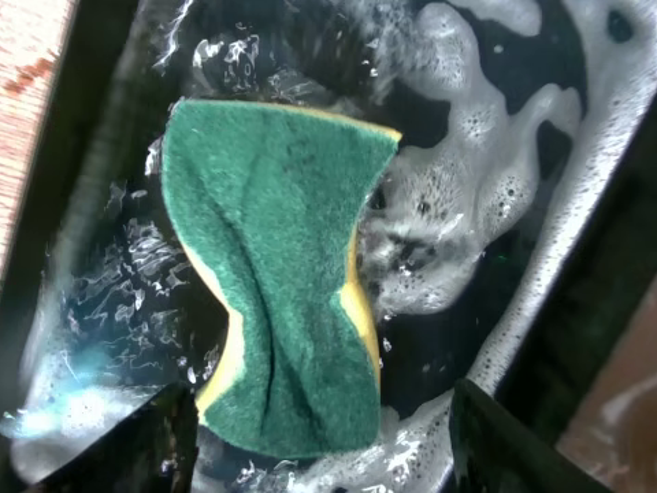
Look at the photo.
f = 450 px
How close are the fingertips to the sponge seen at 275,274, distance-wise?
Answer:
0.049 metres
